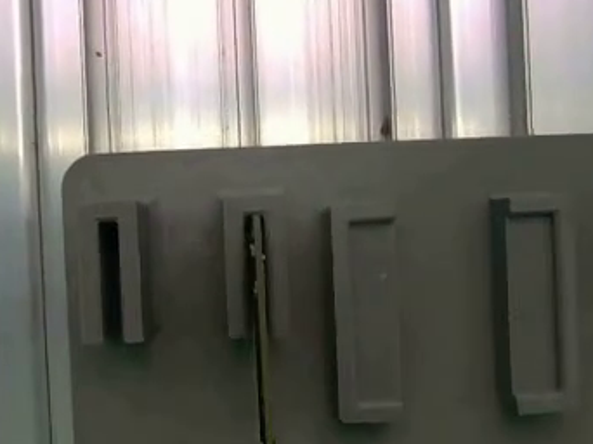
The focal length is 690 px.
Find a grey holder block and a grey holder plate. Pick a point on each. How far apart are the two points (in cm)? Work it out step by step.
Grey holder block: at (533, 238), depth ≈ 18.4 cm
Grey holder plate: at (482, 389), depth ≈ 19.3 cm
Offset in the image plane ≈ 4.4 cm
Depth offset = 19.3 - 18.4 = 0.9 cm
Distance = √(offset in the image plane² + depth offset²) = √(4.4² + 0.9²) = 4.5 cm
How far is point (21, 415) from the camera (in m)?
0.200
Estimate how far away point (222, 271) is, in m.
0.192
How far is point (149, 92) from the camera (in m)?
0.200
